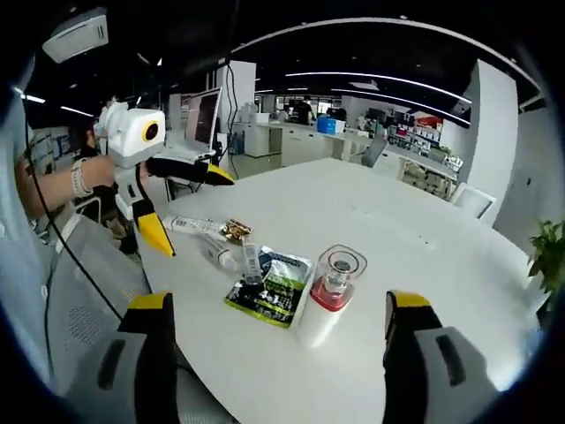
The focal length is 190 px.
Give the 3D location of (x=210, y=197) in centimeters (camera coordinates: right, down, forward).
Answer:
(-23.7, -4.9, 60.3)

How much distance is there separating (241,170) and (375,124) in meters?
4.142

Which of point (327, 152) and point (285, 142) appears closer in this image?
point (327, 152)

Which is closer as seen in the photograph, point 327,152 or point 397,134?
point 327,152

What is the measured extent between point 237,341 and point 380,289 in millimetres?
273

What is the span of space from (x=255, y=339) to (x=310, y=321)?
103 mm

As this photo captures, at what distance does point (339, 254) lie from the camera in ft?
0.511

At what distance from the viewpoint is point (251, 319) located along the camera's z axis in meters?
0.252

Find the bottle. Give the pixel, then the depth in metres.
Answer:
[327, 296], 0.155 metres

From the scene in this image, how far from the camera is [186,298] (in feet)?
0.888

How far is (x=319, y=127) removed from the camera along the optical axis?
2712 millimetres

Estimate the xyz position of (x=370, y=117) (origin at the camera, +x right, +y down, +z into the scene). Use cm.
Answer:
(266.3, -277.1, 452.1)

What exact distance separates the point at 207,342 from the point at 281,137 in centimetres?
410.7

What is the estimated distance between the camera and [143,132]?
0.160 metres

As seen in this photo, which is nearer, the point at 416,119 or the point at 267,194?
the point at 267,194

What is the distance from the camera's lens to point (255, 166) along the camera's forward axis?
10.826ft

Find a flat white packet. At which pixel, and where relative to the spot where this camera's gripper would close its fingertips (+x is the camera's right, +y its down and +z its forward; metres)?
(192, 226), offset (-0.225, -0.020, 0.287)

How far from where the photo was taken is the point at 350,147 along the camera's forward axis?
2.842 m

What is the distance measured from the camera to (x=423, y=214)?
0.578 metres
